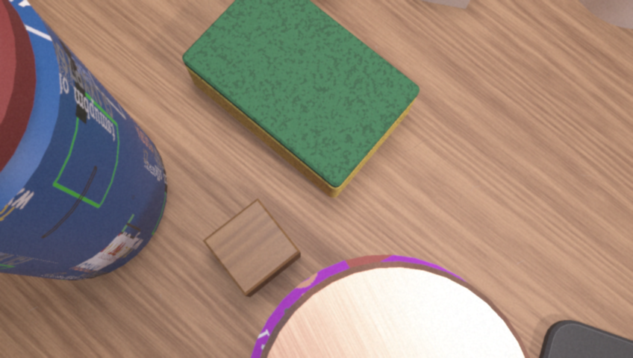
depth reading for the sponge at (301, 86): 10.6 in.
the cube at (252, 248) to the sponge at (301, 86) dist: 2.9 in.
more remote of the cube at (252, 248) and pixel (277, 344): The cube at (252, 248).
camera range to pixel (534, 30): 12.2 in.
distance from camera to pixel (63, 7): 12.1 in.
